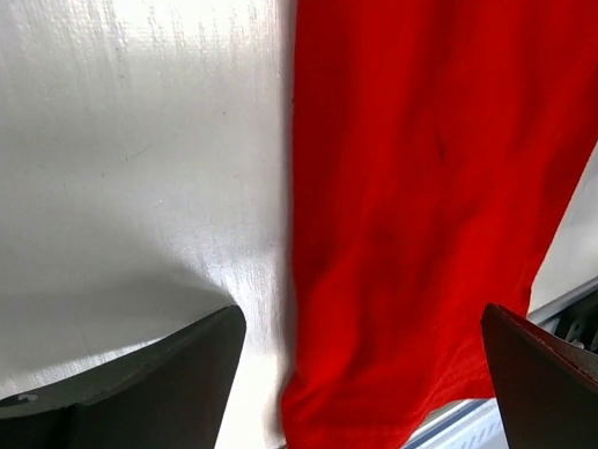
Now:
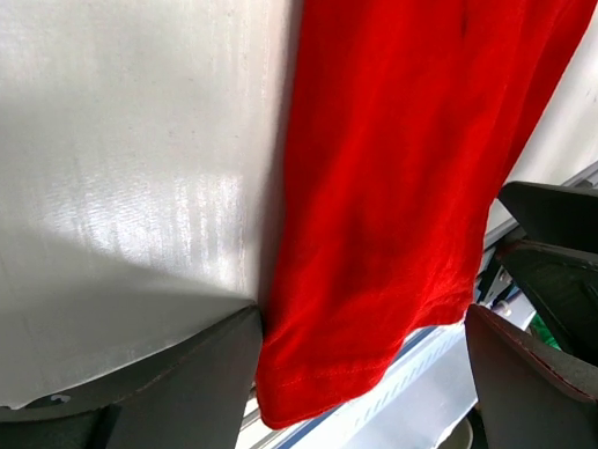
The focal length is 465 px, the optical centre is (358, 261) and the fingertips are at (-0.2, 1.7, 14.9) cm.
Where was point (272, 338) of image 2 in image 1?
[294, 397]
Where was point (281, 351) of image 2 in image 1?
[303, 409]
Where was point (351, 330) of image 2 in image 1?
[365, 398]
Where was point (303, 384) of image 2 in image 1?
[323, 441]
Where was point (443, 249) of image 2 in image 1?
[455, 331]
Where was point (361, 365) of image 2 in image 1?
[378, 429]
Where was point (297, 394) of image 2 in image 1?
out of view
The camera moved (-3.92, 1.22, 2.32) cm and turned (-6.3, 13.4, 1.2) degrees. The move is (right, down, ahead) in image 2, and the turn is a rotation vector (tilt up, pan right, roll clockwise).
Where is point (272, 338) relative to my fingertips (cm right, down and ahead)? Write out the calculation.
In image 1: (294, 397)
Lens distortion: small
Without the rotation = (294, 397) rotated by (6.3, -13.4, -1.2) degrees = (183, 352)
Shift in x = 183 - 272 = -89 px
Pixels from centre = 183 - 358 = -175 px
Depth = (focal length × move right - pixels from centre × move ahead) / shift = (465 × (-3.92) - (-175) × 2.32) / (-89) = (-1822.8 - (-406)) / (-89) = -1416.8 / (-89) = 15.9 cm
Right of the camera = (x - centre x) × depth / focal length = (272 - 358) × 15.9 / 465 = -2.9 cm
Down from the camera = (y - centre y) × depth / focal length = (338 - 261) × 15.9 / 465 = 2.6 cm
From the fingertips = (right, down, depth) - fingertips = (-2.9, 2.6, 15.9) - (-0.2, 1.7, 14.9) = (-2.7, 0.9, 1.0) cm
Would the fingertips close on that exact spot? maybe
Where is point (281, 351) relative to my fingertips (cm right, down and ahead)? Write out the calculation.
In image 1: (303, 409)
Lens distortion: small
Without the rotation = (303, 409) rotated by (6.3, -13.4, -1.2) degrees = (193, 363)
Shift in x = 193 - 281 = -88 px
Pixels from centre = 193 - 358 = -165 px
Depth = (focal length × move right - pixels from centre × move ahead) / shift = (465 × (-3.92) - (-165) × 2.32) / (-88) = (-1822.8 - (-382.8)) / (-88) = -1440 / (-88) = 16.4 cm
Right of the camera = (x - centre x) × depth / focal length = (281 - 358) × 16.4 / 465 = -2.7 cm
Down from the camera = (y - centre y) × depth / focal length = (351 - 261) × 16.4 / 465 = 3.2 cm
From the fingertips = (right, down, depth) - fingertips = (-2.7, 3.2, 16.4) - (-0.2, 1.7, 14.9) = (-2.5, 1.5, 1.5) cm
Would the fingertips close on that exact spot? no
